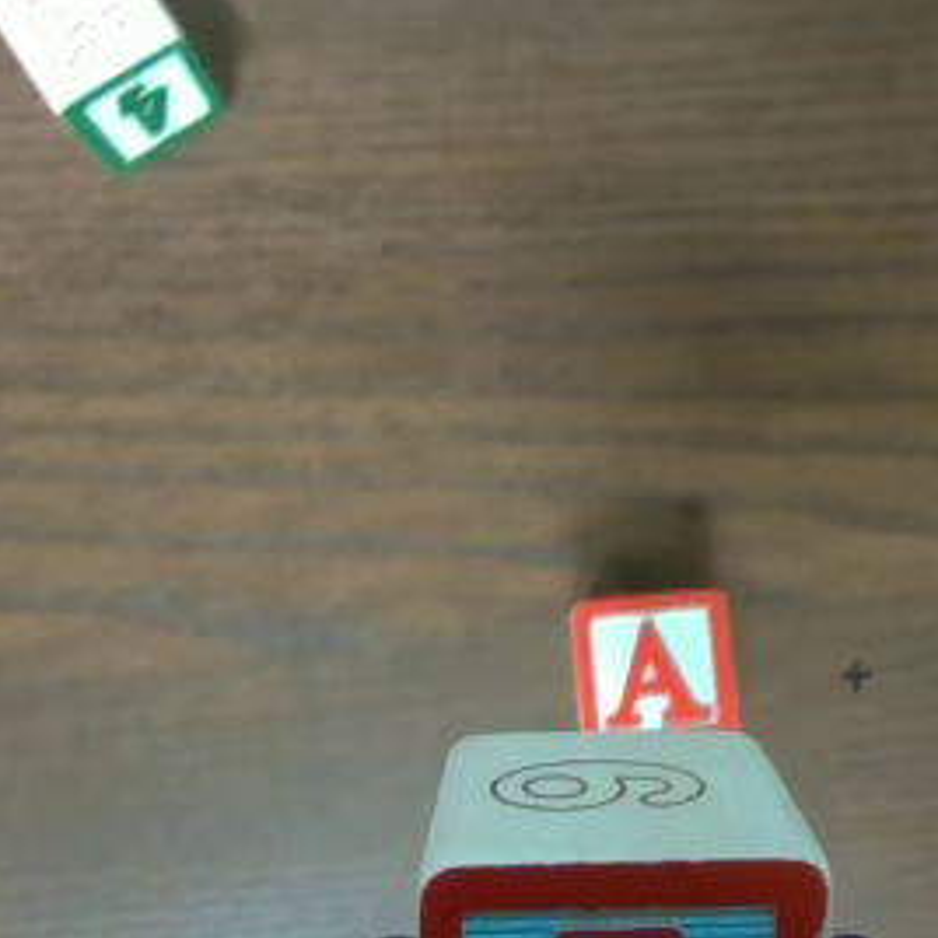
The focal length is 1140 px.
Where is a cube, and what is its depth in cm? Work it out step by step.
Position in the image: (656, 666)
Endpoints: (574, 668), (731, 657)
Apparent size = √((731 − 574)² + (668 − 657)²) = 157 px
Actual size ≈ 3.0 cm
Depth = focal length × actual size / apparent size = 1140 × 3.0 / 157 = 21.8 cm
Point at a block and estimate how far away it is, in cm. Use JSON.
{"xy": [624, 880], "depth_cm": 7.9}
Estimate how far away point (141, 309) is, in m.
0.249
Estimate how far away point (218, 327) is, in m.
0.249
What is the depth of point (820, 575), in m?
0.247
